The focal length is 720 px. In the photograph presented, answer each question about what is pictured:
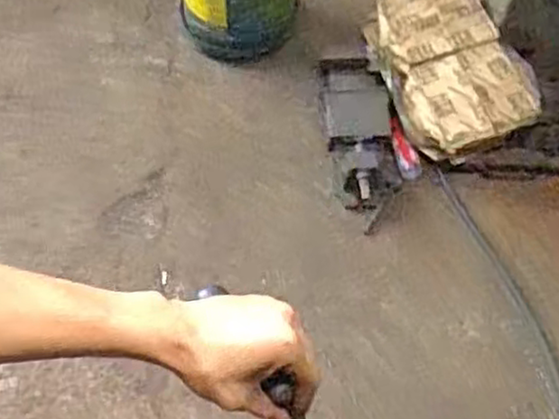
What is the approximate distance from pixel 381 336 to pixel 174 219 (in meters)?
0.50

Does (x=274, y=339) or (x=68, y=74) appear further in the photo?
(x=68, y=74)

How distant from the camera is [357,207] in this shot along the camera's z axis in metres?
1.57

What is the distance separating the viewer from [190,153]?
169.7cm

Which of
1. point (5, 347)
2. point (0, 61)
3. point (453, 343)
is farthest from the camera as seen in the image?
point (0, 61)

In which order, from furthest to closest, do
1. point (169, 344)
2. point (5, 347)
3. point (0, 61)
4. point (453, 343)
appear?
point (0, 61)
point (453, 343)
point (169, 344)
point (5, 347)

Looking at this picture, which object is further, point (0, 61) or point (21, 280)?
point (0, 61)

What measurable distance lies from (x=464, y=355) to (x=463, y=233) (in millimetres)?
259

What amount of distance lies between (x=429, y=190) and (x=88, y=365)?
80.9 cm

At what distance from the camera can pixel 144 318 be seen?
0.48 meters

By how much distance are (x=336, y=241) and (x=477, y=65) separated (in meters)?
0.49

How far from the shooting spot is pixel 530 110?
1.48 meters

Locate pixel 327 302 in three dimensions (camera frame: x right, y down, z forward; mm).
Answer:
(98, 195, 1539)

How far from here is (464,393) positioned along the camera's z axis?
1503mm

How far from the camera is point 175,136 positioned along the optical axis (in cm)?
171.4

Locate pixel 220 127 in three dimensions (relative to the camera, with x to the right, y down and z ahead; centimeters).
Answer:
(-13.9, -19.2, 168.8)

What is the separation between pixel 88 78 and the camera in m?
1.75

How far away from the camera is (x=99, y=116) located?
172.2 cm

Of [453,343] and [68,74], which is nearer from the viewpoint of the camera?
[453,343]

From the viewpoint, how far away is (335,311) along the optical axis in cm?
153.4

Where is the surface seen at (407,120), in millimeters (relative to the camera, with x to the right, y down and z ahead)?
(274, -193, 1573)

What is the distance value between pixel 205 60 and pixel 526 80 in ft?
2.42

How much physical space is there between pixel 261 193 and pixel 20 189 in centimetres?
55.3
